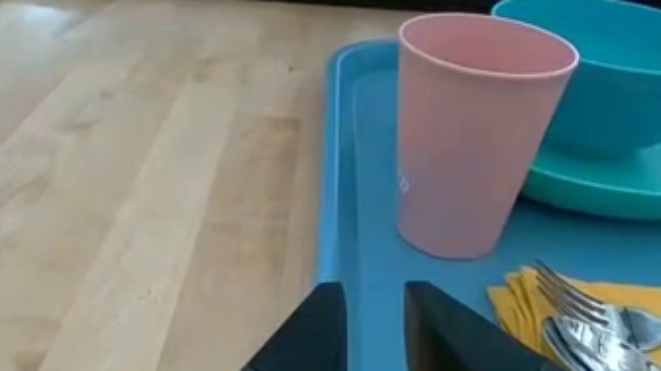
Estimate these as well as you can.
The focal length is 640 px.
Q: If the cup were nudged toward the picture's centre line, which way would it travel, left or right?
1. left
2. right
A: 1. left
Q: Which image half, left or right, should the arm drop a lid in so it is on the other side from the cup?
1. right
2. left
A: 2. left
